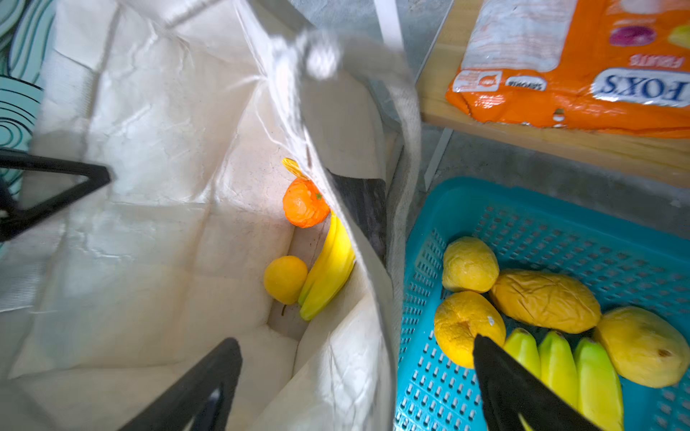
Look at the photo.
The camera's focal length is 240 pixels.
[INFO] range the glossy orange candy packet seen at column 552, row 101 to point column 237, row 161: 32.2 cm.
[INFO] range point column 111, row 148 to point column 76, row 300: 12.6 cm.
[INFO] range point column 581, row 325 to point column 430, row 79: 23.3 cm.
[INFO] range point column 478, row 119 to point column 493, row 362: 14.8 cm.
